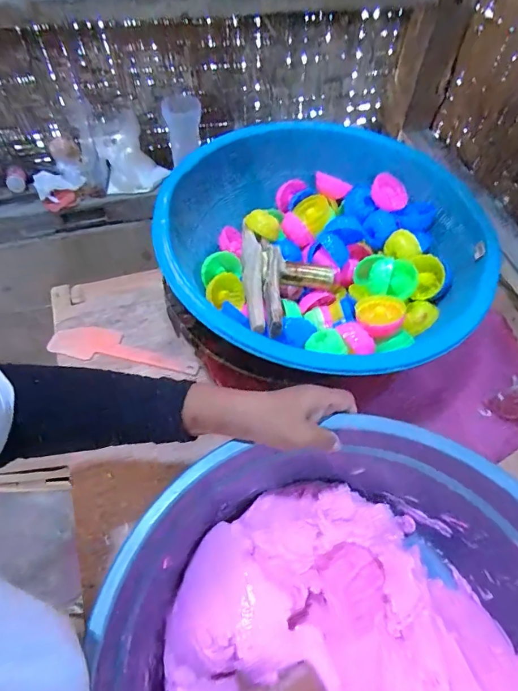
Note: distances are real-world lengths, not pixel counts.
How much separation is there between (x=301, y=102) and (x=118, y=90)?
0.391 meters

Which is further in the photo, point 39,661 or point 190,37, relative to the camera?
point 190,37

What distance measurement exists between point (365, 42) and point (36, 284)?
3.057 feet

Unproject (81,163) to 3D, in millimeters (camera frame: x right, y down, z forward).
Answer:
(-364, -374, 846)

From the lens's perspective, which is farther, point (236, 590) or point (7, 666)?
point (236, 590)

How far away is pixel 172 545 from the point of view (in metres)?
0.388

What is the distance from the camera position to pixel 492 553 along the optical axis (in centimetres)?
41.6

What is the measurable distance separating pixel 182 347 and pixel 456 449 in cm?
39.8

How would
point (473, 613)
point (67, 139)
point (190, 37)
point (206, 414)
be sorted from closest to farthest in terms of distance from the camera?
point (206, 414)
point (473, 613)
point (190, 37)
point (67, 139)

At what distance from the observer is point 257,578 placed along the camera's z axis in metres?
0.367

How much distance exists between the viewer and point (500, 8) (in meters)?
0.733

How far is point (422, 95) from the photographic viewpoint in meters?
0.913

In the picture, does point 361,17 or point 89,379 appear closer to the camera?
point 89,379

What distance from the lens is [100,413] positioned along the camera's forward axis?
0.365 m

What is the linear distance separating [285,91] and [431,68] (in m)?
0.309

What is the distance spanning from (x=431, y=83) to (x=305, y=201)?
0.507 metres

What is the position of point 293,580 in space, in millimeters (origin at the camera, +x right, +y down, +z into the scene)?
(34, 230, 404)

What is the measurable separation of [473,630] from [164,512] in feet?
1.129

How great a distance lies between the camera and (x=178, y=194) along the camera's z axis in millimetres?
551

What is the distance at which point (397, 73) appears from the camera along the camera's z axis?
2.970 feet

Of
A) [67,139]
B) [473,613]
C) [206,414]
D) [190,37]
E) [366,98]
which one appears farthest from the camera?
[366,98]

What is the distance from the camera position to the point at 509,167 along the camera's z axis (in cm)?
81.1

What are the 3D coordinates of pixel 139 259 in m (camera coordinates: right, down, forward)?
(-0.307, -0.221, 1.058)
